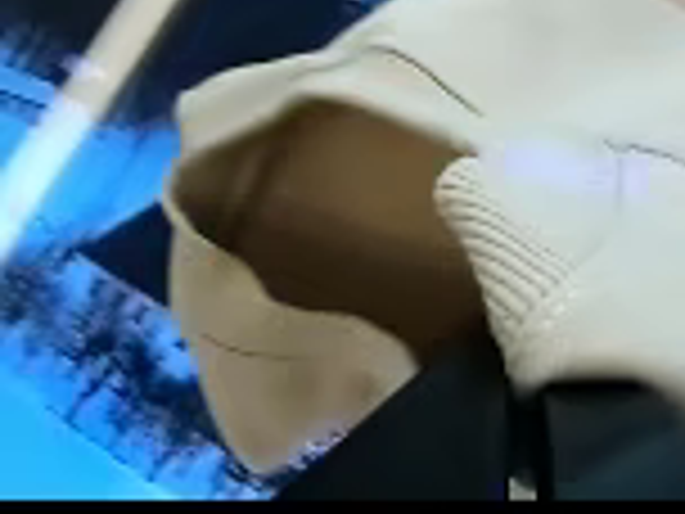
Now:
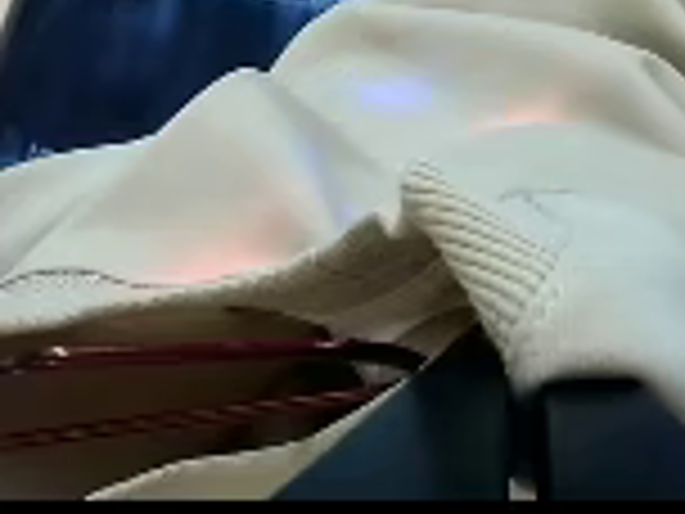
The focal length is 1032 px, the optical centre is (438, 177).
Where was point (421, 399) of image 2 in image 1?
on the gripper
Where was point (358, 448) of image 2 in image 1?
on the gripper
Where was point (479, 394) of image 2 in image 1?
on the gripper
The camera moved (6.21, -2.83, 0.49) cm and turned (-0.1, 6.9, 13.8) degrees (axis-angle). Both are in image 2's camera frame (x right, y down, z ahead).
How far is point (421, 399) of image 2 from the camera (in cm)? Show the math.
Same point in image 1: it moves with the camera, so can't triangulate
Depth ≈ 12.6 cm
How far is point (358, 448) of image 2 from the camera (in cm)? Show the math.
Same point in image 1: it moves with the camera, so can't triangulate
Depth ≈ 11.3 cm
